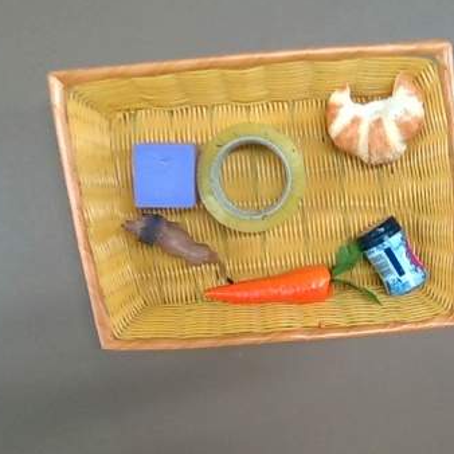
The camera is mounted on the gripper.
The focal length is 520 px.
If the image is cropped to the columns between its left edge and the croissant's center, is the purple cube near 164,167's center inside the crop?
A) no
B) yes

B

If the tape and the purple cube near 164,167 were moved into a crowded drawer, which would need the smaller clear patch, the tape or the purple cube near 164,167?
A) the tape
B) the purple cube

B

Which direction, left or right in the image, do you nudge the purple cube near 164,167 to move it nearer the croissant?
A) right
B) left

A

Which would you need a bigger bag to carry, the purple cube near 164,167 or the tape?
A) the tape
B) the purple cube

A

